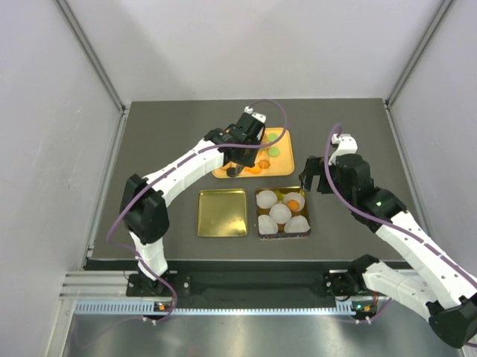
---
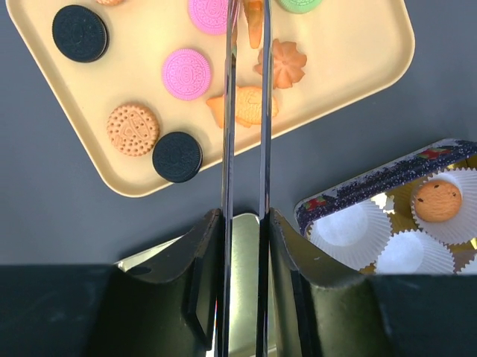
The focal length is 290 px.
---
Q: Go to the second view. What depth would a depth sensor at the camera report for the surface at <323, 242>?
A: About 28.5 cm.
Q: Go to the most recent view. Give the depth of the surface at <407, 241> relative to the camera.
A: About 26.6 cm.
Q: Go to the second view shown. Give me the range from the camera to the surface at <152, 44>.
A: About 26.0 cm.
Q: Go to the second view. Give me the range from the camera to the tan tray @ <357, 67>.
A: About 25.9 cm.
